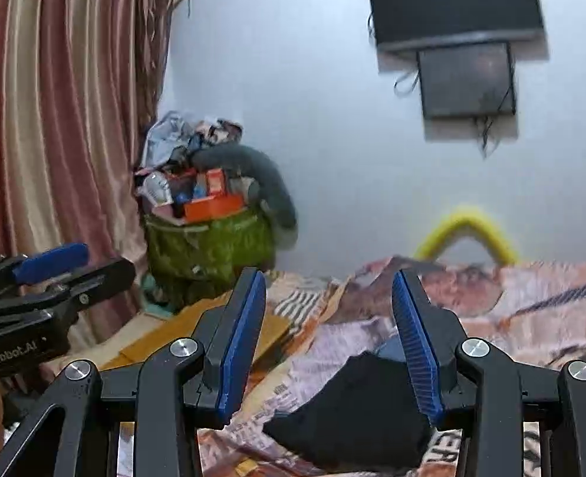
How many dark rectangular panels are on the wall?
Two
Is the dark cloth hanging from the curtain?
No, the dark cloth is lying on the patterned bedding.
which is nearer, the surface at 362,343 or the spot at 361,420
the spot at 361,420
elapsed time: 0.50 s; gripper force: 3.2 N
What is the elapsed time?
The elapsed time is 0.50 s.
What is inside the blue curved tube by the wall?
The curved tube-like object by the wall is yellow, not blue.
